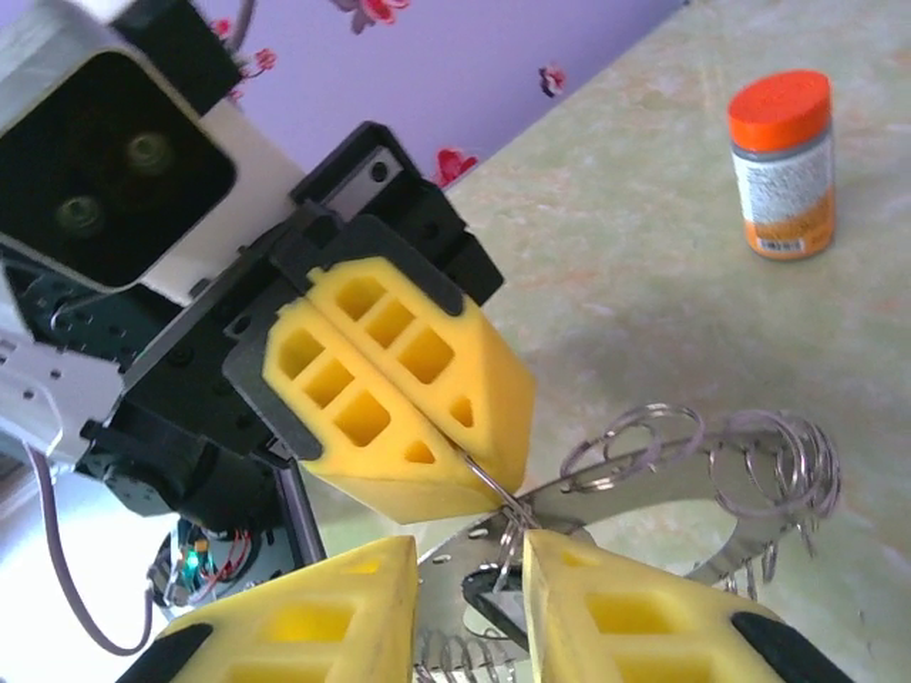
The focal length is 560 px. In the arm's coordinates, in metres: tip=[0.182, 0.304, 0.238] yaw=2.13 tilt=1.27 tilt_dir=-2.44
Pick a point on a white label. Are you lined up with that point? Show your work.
White label: at (779, 191)
Going straight down, the gripper lands: below the picture
Offset right in the picture ~ 0.141 m
Offset up in the picture ~ 0.255 m
Picture right, in the arm's axes = (cos(yaw), sin(yaw)) = (cos(2.13), sin(2.13)) = (-0.531, 0.848)
Picture up, in the arm's axes = (-sin(yaw), cos(yaw)) = (-0.848, -0.531)
Move = offset right * picture right + offset up * picture up = 0.141 * (-0.531, 0.848) + 0.255 * (-0.848, -0.531) = (-0.291, -0.016) m
Goal = tip + move = (0.182, 0.304) + (-0.291, -0.016) = (-0.109, 0.288) m
Length of the move = sqrt((-0.291)**2 + (-0.016)**2) = 0.291 m
Lined up (within 0.02 m)? 0.291 >= 0.02, so no
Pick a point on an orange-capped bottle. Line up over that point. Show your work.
Orange-capped bottle: at (779, 117)
Going straight down, the gripper lands: below the picture
Offset right in the picture ~ 0.145 m
Offset up in the picture ~ 0.257 m
Picture right, in the arm's axes = (cos(yaw), sin(yaw)) = (cos(2.13), sin(2.13)) = (-0.531, 0.848)
Picture up, in the arm's axes = (-sin(yaw), cos(yaw)) = (-0.848, -0.531)
Move = offset right * picture right + offset up * picture up = 0.145 * (-0.531, 0.848) + 0.257 * (-0.848, -0.531) = (-0.295, -0.014) m
Goal = tip + move = (0.182, 0.304) + (-0.295, -0.014) = (-0.113, 0.290) m
Length of the move = sqrt((-0.295)**2 + (-0.014)**2) = 0.295 m
Lined up to begin with (within 0.02 m)? 0.295 >= 0.02, so no
